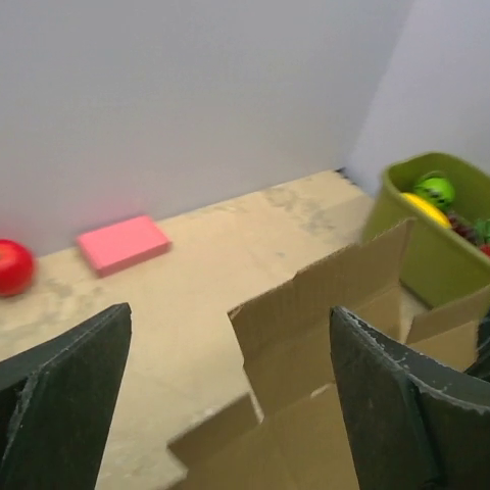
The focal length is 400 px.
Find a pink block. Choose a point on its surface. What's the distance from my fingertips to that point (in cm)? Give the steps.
Where the fingertips would meet: at (228, 314), depth ≈ 14.8 cm
Pink block: at (115, 247), depth ≈ 64.2 cm
Forward = object depth - fingertip depth = 64.2 - 14.8 = 49.4 cm
Right of the fingertips ≈ -20.9 cm
Down from the fingertips ≈ -2.6 cm
Straight-line distance = √(forward² + right² + down²) = √(49.4² + (-20.9)² + (-2.6)²) = 53.7 cm
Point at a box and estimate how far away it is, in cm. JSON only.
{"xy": [444, 270], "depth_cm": 64.8}
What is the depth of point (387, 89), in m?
0.912
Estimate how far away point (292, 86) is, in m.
0.741
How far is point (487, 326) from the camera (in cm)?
25.6
